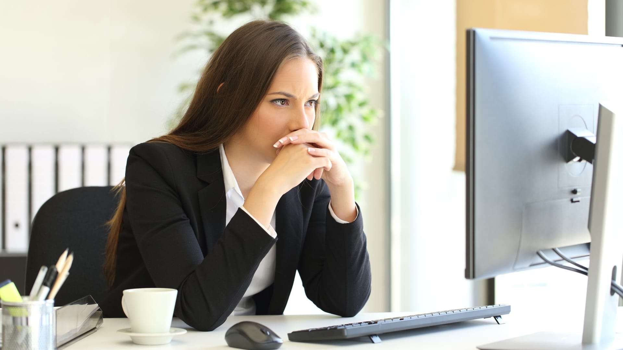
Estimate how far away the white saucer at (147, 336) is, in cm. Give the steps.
Opposite edges: (117, 331), (186, 330)
Real span parallel to the image plane ≈ 10.0 cm
Span in the image = sqrt((186 - 117)^2 + (331 - 330)^2) = 69 px
Focal length ≈ 1500 px
Distance from the camera = focal length * real span / span in the image = 1500 * 10.0 / 69 = 217.4 cm
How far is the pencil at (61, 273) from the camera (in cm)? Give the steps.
Opposite edges: (73, 253), (47, 299)
Real span parallel to the image plane ≈ 7.2 cm
Span in the image = sqrt((73 - 47)^2 + (299 - 253)^2) = 53 px
Distance from the camera = focal length * real span / span in the image = 1500 * 7.2 / 53 = 203.8 cm
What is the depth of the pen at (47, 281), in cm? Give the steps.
Opposite edges: (54, 265), (40, 300)
Real span parallel to the image plane ≈ 5.2 cm
Span in the image = sqrt((54 - 40)^2 + (300 - 265)^2) = 38 px
Distance from the camera = focal length * real span / span in the image = 1500 * 5.2 / 38 = 205.3 cm
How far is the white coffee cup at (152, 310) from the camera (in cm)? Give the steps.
Opposite edges: (121, 304), (175, 304)
Real span parallel to the image plane ≈ 7.9 cm
Span in the image = 175 - 121 = 54 px
Distance from the camera = focal length * real span / span in the image = 1500 * 7.9 / 54 = 219.4 cm
